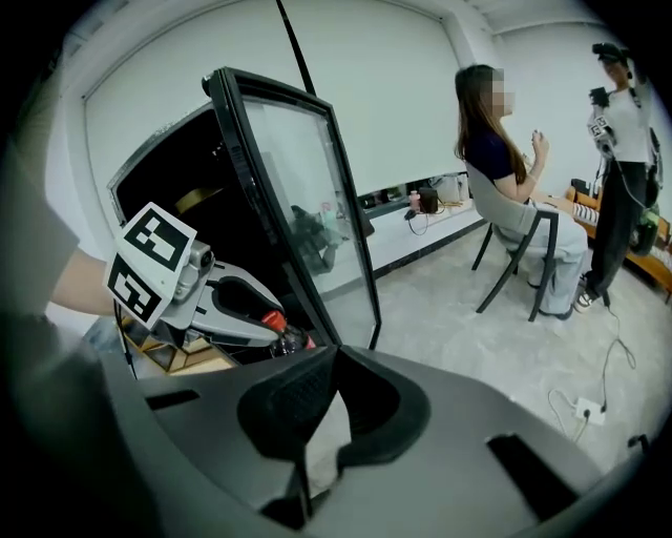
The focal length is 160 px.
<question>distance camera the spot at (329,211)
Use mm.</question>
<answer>433 mm, roughly.</answer>
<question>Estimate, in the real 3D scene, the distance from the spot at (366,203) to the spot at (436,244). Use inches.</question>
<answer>Straight line: 30.0 in.</answer>
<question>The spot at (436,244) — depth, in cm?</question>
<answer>The spot at (436,244) sits about 134.8 cm away.</answer>
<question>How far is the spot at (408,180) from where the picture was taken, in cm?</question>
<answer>It's roughly 118.3 cm from the lens.</answer>
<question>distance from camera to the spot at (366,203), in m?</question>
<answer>Around 1.427 m.</answer>
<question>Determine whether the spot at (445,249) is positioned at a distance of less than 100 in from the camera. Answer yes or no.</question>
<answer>Yes.</answer>
